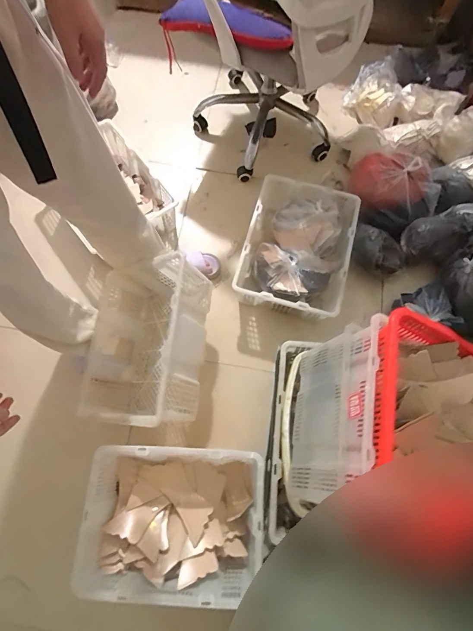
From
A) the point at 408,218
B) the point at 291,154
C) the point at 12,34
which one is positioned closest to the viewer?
the point at 12,34

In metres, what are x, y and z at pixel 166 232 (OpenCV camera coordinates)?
(-0.270, -0.320, 1.329)

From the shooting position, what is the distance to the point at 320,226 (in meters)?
1.174

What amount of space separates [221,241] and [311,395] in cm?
74.4

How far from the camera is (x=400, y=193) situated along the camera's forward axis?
49.16 inches

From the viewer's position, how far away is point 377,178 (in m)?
1.265

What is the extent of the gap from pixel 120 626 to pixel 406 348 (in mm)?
1091

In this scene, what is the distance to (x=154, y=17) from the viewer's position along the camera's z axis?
66.26 inches

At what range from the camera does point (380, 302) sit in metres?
1.244

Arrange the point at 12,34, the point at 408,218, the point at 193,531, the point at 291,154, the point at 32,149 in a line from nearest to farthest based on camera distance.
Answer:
the point at 12,34
the point at 32,149
the point at 193,531
the point at 408,218
the point at 291,154

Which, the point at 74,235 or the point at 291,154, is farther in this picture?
the point at 291,154

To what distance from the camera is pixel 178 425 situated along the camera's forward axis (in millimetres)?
1122

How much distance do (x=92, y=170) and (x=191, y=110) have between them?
42.26 inches

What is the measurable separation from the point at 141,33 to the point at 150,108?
0.544 meters

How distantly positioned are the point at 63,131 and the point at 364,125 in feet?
4.321

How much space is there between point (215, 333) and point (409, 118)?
1.224m

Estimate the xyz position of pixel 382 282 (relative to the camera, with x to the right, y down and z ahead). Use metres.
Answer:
(0.536, -0.122, 1.266)

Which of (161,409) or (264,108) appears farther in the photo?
(264,108)

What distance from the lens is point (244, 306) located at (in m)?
1.261

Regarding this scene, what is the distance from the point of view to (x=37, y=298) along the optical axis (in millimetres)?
743

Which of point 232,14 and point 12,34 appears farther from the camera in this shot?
point 232,14

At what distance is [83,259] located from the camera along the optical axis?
129.6 centimetres

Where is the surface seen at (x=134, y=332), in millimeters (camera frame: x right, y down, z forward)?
(-346, 56, 1169)
